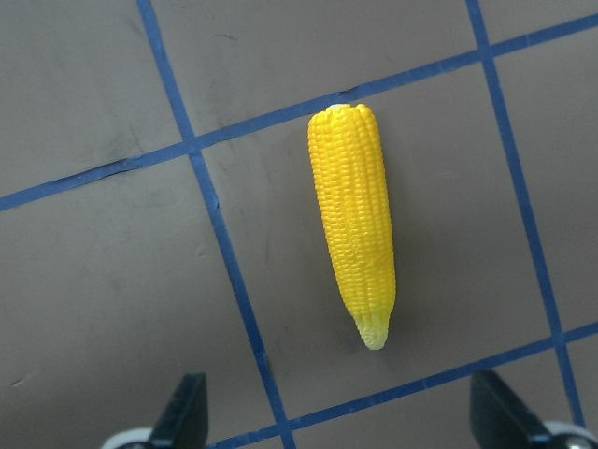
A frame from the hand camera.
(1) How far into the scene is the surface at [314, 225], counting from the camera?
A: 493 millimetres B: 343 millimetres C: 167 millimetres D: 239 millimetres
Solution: B
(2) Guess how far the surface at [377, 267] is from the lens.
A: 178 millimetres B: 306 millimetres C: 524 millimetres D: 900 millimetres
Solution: B
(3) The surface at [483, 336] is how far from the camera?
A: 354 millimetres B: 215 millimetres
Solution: A
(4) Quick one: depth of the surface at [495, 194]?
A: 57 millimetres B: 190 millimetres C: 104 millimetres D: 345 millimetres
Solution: D
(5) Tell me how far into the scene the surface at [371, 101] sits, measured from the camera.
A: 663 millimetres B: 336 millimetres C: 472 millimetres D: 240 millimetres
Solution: B
